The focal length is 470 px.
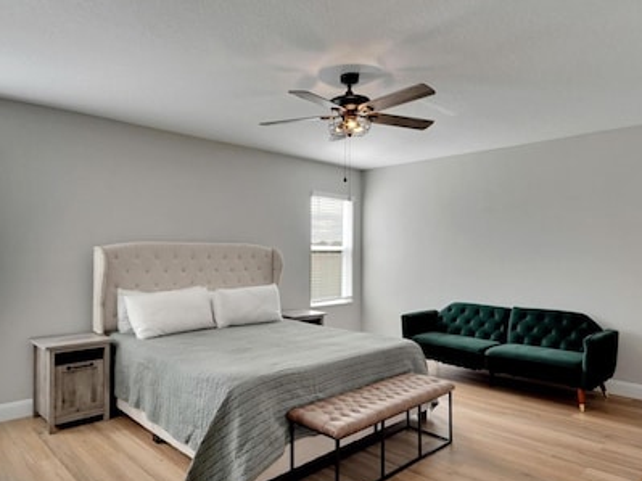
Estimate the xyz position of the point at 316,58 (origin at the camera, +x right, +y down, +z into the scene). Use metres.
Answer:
(-0.04, -1.14, 2.96)

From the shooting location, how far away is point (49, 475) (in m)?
2.75

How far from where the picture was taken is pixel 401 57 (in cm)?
296

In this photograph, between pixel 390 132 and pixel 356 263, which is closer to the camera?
pixel 390 132

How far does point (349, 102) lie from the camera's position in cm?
310

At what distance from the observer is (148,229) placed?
455 centimetres

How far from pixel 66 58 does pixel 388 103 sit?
2049mm

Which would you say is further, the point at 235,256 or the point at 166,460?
the point at 235,256

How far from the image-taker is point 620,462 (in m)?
3.30

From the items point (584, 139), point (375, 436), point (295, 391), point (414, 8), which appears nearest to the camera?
point (414, 8)

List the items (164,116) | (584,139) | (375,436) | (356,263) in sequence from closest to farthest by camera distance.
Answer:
(375,436)
(164,116)
(584,139)
(356,263)

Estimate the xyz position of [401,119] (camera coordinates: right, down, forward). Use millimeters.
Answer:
(532, -815, 3241)

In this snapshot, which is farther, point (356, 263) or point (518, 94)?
point (356, 263)

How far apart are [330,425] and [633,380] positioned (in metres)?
3.72

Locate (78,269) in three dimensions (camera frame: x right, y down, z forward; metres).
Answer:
(-2.19, 0.26, 4.03)

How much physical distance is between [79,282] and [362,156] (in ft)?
12.1

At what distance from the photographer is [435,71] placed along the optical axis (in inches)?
127

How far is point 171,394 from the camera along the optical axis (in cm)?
303

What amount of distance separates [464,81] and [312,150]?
2528mm

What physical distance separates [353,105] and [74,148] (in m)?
2.57

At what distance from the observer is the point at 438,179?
20.4 ft

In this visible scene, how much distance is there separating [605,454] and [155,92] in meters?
4.22

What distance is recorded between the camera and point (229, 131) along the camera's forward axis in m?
4.72
